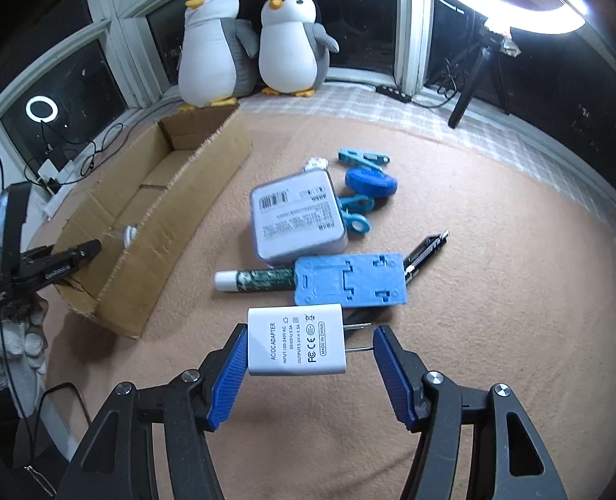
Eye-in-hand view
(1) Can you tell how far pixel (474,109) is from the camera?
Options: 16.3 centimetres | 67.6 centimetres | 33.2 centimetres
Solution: 33.2 centimetres
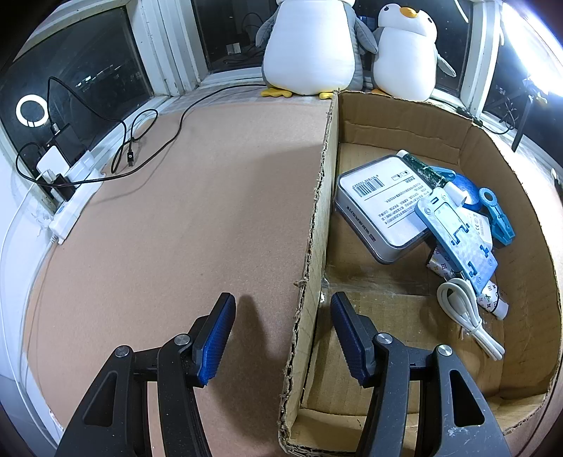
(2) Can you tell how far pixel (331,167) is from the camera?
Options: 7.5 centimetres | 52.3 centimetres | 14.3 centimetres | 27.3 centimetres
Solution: 14.3 centimetres
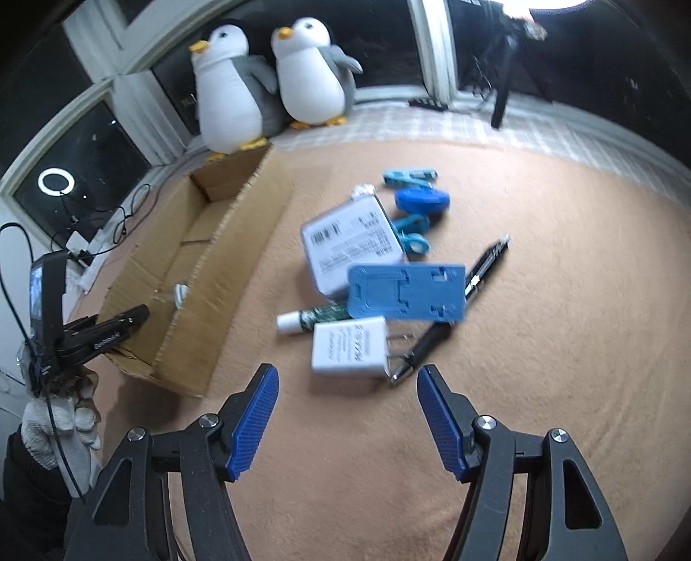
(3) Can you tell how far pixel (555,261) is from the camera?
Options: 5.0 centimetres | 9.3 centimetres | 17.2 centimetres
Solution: 17.2 centimetres
